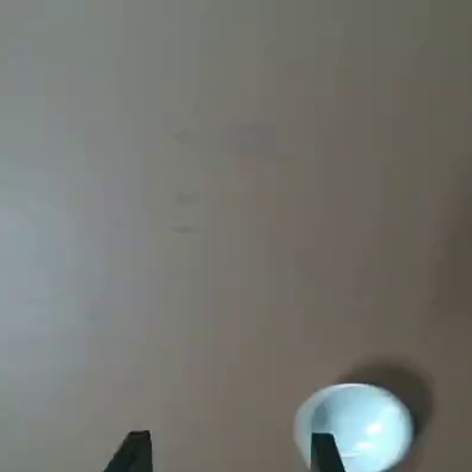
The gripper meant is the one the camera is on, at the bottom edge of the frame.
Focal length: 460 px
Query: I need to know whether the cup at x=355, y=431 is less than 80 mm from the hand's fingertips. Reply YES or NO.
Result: NO
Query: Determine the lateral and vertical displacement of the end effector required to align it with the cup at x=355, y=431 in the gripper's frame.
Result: 71 mm to the right, 55 mm down
